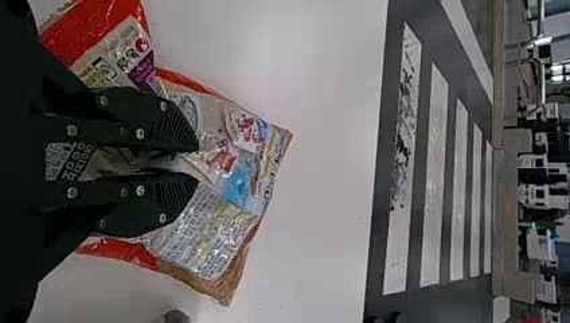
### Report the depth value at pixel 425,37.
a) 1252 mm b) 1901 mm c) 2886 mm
c

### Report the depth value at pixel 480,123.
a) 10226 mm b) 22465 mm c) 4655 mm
c

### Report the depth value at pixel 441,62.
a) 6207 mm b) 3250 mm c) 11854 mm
b

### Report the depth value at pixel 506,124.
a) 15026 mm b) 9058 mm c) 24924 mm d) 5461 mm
d

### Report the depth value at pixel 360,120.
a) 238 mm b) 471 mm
b

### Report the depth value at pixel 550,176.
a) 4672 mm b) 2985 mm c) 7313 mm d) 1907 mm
c

